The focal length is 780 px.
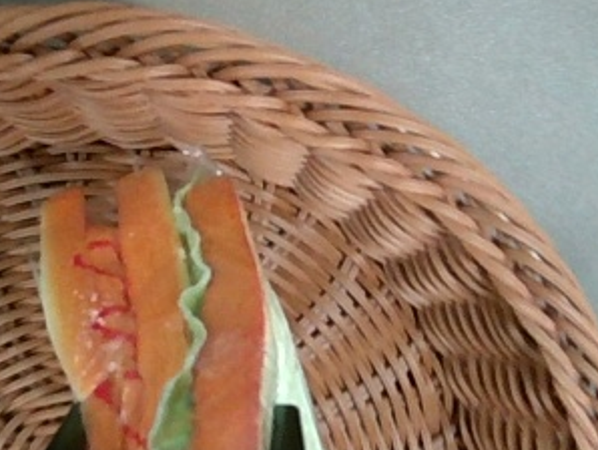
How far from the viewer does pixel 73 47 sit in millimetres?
169

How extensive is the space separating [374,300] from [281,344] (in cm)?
7.1

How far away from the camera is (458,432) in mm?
245

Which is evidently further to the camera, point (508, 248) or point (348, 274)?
point (348, 274)

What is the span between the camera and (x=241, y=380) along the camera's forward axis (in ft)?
0.470

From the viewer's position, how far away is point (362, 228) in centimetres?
21.5

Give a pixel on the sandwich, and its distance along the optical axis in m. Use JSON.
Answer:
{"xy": [167, 366], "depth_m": 0.144}

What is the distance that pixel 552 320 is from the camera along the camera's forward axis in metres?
0.190

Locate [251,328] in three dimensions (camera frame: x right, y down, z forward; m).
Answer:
(-0.009, 0.020, 0.153)

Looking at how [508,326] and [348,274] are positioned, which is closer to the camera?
[508,326]

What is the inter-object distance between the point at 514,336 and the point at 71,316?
0.352 feet

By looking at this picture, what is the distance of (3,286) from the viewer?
224 millimetres

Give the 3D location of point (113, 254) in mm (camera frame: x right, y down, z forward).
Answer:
(-41, 6, 171)

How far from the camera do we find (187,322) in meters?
0.152

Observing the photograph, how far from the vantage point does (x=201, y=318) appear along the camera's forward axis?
0.505ft

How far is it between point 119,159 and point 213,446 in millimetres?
110

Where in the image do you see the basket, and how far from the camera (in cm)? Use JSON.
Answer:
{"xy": [442, 286], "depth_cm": 20.9}

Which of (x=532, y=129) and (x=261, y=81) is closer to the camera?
(x=261, y=81)

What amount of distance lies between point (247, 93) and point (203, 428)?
75mm
